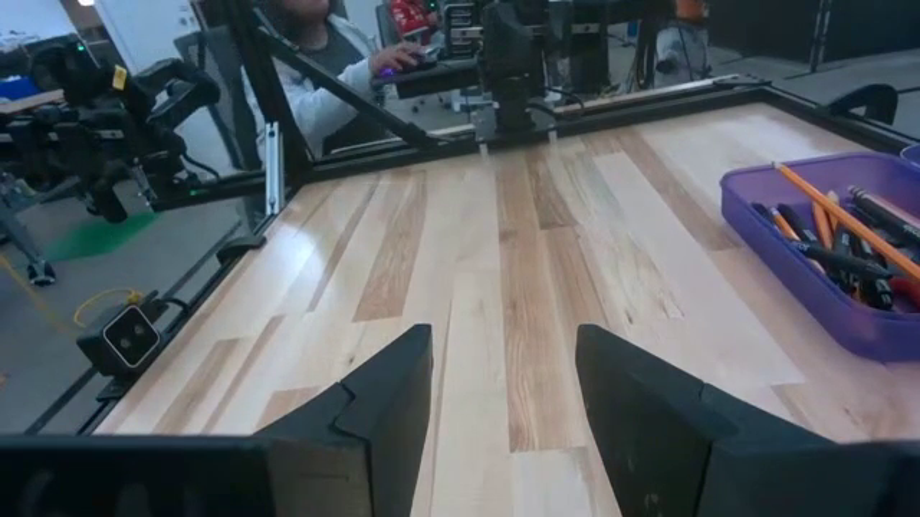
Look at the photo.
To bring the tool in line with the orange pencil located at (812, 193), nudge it right.
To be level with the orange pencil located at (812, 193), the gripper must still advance 277 mm.
